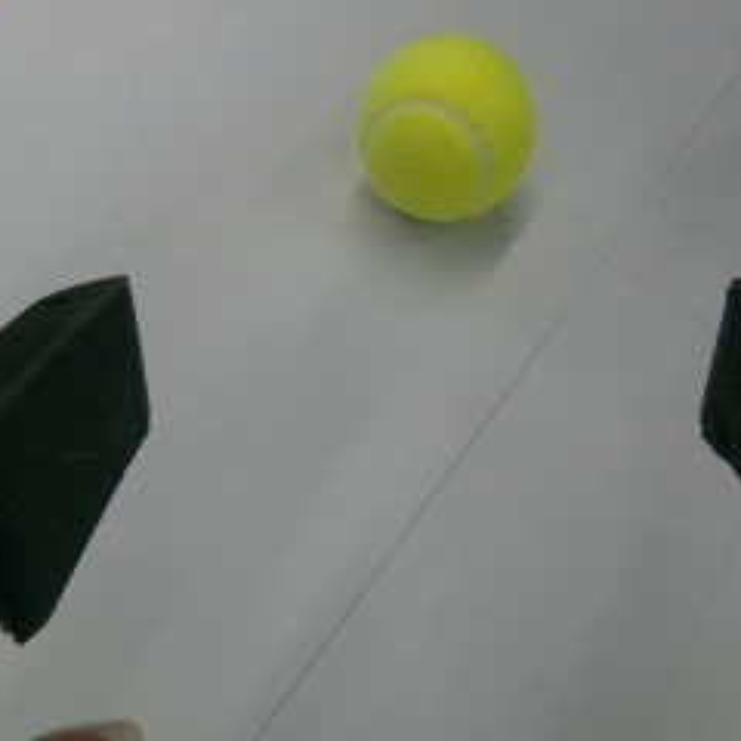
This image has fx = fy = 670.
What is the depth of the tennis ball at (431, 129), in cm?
23.6
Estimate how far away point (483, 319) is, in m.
0.258
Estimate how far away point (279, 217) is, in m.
0.271
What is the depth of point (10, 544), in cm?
6.9
